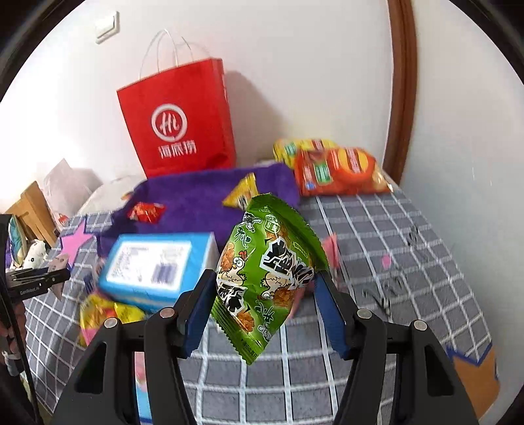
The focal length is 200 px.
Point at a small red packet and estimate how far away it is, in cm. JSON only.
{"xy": [146, 213], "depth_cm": 33.6}
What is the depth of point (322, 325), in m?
0.196
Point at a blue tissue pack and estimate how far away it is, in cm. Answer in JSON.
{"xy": [148, 270], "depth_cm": 19.5}
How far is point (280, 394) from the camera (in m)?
0.139
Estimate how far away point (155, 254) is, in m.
0.212
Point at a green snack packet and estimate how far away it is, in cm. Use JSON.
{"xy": [271, 256], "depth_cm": 9.0}
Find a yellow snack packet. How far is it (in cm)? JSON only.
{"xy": [244, 191], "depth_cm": 31.6}
